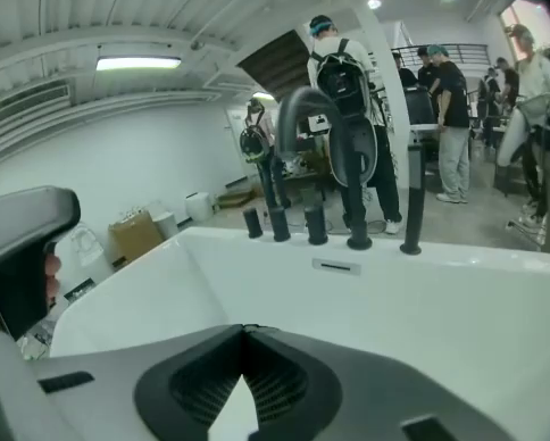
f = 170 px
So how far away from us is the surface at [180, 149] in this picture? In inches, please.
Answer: Approximately 127.5 inches.
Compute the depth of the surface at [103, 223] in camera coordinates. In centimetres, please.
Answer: 203.1 centimetres, roughly.
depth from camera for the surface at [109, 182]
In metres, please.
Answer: Estimated at 2.122 metres.
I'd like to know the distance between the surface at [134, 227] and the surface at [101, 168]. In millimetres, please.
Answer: About 1431 millimetres, straight-line.
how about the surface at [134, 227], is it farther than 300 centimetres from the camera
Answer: no
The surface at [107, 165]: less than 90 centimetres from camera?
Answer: no
